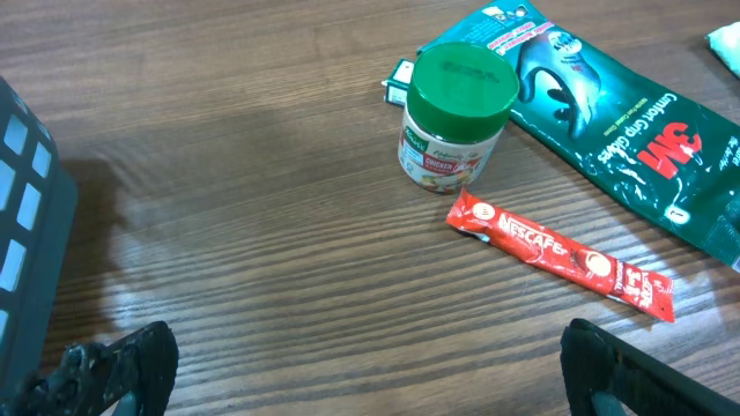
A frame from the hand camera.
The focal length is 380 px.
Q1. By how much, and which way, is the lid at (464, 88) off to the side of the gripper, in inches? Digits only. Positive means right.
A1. 2.2

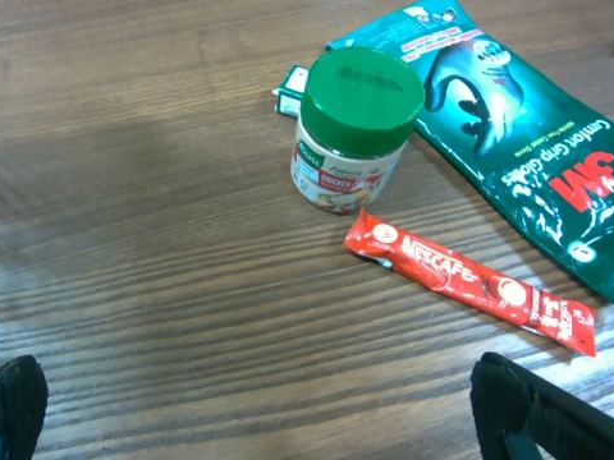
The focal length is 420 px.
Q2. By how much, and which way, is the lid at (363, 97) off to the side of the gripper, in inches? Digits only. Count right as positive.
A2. 2.2

